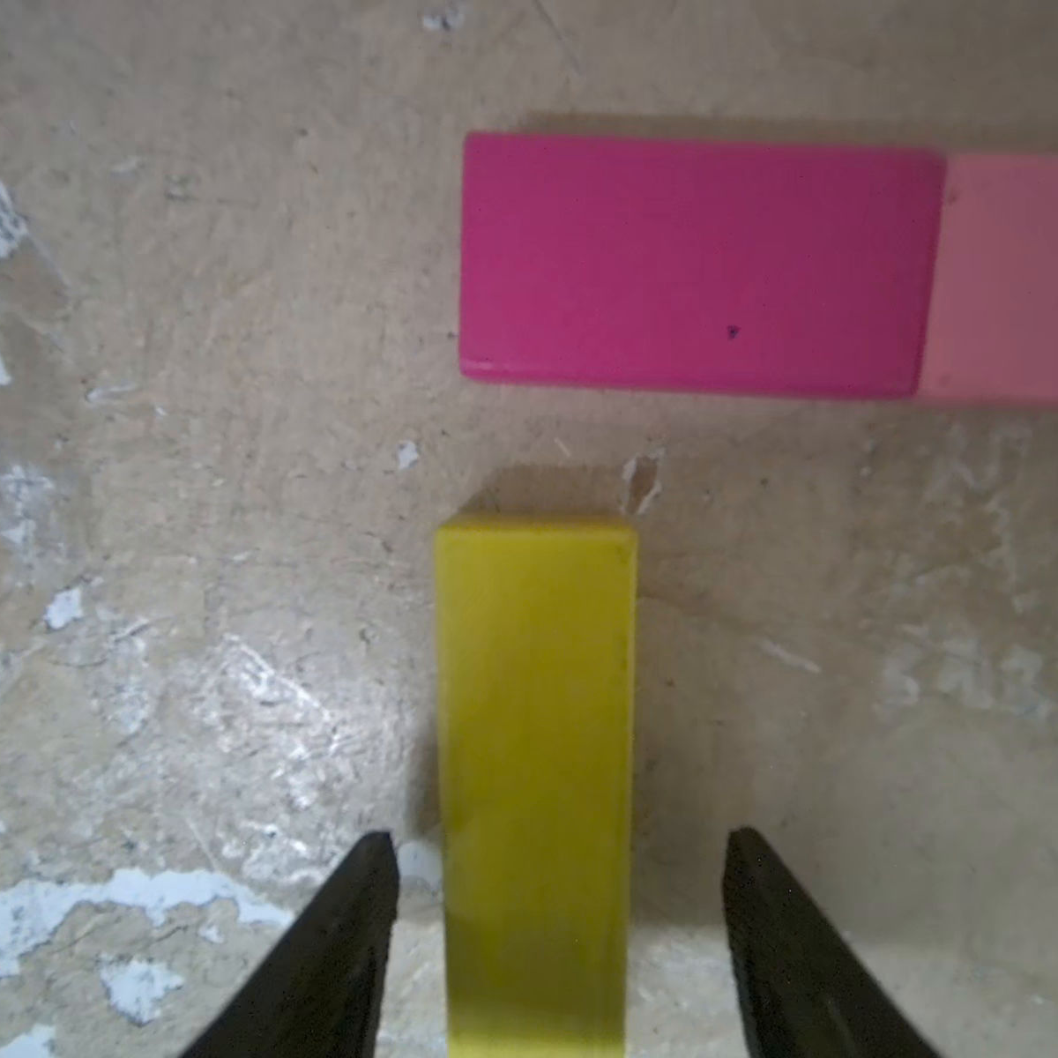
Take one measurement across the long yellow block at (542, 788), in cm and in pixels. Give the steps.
Actual size ≈ 2.8 cm
Edge pixels: (440, 788), (629, 788)
Size in pixels = 629 - 440 = 189 px
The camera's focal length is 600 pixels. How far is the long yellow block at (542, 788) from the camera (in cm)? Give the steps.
Depth = focal length · actual size / size in pixels = 600 · 2.8 / 189 = 8.9 cm
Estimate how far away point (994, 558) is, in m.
0.096
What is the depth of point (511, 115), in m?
0.089
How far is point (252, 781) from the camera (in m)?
0.106
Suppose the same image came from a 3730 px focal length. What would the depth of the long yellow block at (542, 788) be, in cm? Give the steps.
Depth = focal length · actual size / size in pixels = 3730 · 2.8 / 189 = 55.3 cm
